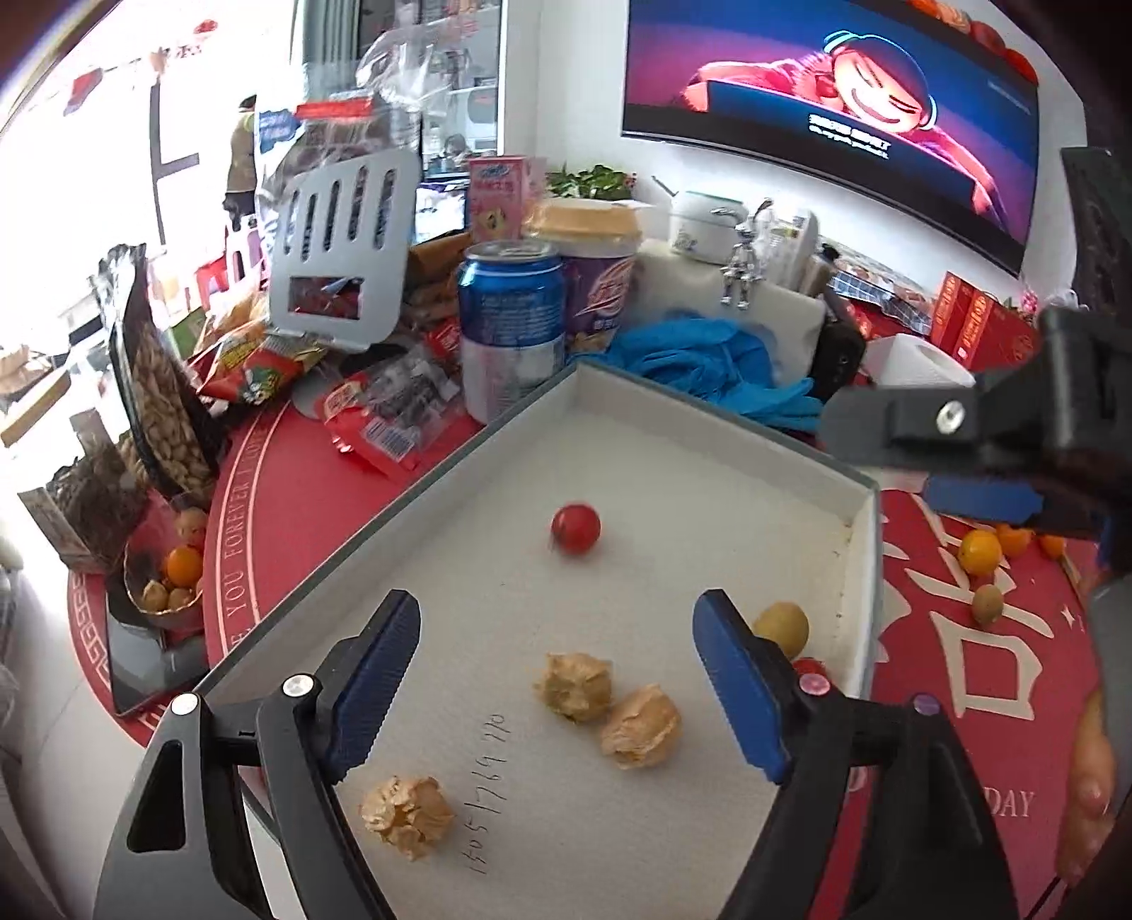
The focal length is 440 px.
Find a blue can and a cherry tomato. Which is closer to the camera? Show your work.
Blue can: at (511, 326), depth ≈ 22.6 cm
Cherry tomato: at (575, 528), depth ≈ 18.9 cm
Comparison: 18.9 < 22.6
Closer: cherry tomato
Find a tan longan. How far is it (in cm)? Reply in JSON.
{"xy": [782, 628], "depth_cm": 15.0}
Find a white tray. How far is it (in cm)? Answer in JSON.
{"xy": [867, 560], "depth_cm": 17.3}
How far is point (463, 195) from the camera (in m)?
1.483
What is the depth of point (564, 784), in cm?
12.7
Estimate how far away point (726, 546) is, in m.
0.212
